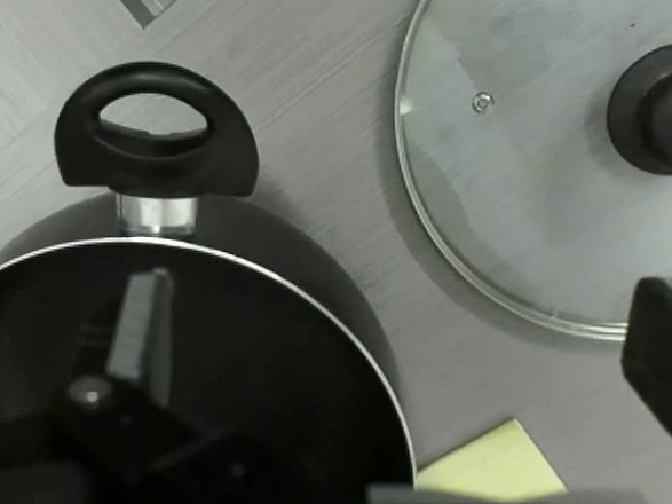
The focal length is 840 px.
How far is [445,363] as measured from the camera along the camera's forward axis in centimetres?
48.7

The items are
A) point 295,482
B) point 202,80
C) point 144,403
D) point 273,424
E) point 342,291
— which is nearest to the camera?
point 295,482

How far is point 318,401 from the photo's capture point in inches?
18.37

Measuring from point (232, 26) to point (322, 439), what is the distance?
22.8 cm

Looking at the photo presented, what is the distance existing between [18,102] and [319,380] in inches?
8.68

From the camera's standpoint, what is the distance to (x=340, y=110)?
1.430 ft

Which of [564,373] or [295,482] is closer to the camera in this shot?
[295,482]

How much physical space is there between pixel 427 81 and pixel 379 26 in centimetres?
3.7

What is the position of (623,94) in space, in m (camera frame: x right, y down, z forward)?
(0.133, -0.074, 0.407)

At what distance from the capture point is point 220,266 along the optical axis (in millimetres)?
442

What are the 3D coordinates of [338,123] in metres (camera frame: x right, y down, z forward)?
(0.001, -0.067, 0.438)

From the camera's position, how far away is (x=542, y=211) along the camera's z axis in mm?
453

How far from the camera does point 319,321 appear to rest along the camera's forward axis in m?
0.447

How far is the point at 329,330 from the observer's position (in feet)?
1.462

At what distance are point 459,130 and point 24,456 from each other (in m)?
0.355

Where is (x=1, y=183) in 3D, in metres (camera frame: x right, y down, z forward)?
(-0.183, -0.037, 0.442)

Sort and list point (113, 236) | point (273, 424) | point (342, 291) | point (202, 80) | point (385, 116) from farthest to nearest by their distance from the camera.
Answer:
point (273, 424) → point (385, 116) → point (342, 291) → point (113, 236) → point (202, 80)

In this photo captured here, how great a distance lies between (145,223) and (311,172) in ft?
0.396

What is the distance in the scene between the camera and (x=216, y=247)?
0.349 metres

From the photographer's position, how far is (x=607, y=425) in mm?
501

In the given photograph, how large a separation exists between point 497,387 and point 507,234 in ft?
0.304

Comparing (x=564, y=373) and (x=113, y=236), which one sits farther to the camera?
(x=564, y=373)
